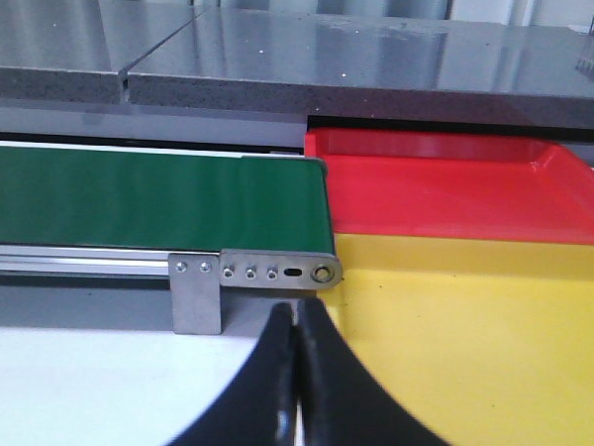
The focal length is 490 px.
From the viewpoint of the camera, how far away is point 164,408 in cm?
29.8

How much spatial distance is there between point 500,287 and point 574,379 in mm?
93

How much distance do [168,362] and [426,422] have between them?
0.549ft

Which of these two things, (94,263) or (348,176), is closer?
(94,263)

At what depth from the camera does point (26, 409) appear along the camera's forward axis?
0.292 meters

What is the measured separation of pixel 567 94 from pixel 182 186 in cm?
48.7

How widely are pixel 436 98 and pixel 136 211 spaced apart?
390mm

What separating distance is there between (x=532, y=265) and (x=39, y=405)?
1.251ft

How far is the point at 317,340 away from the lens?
0.311 feet

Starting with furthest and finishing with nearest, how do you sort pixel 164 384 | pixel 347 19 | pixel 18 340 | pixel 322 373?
1. pixel 347 19
2. pixel 18 340
3. pixel 164 384
4. pixel 322 373

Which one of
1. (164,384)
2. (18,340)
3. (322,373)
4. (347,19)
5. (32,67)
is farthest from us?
(347,19)

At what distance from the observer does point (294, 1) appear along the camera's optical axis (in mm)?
1123

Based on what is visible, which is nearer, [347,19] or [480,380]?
[480,380]

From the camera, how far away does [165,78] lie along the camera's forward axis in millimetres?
575

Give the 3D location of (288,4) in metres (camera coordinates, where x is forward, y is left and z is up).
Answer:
(1.127, 0.020, 0.510)

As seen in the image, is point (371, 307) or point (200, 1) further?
point (200, 1)

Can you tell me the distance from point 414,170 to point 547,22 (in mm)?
844

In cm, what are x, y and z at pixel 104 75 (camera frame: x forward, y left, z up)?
(57.0, 22.6, 17.3)

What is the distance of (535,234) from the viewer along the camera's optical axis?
1.387 ft

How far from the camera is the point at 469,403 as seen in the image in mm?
311

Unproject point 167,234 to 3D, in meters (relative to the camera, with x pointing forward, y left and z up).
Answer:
(0.333, 0.088, -0.008)

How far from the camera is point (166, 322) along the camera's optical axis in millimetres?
360

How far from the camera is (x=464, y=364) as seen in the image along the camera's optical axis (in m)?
0.338
